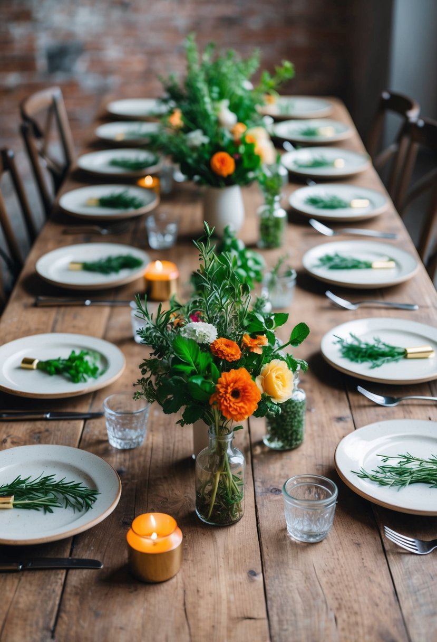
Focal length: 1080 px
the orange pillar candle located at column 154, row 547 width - 0.07m
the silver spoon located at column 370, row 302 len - 0.16m
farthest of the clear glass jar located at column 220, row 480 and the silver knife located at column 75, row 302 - The silver knife
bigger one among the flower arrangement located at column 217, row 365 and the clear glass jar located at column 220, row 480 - The flower arrangement
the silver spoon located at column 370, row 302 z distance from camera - 1.93m
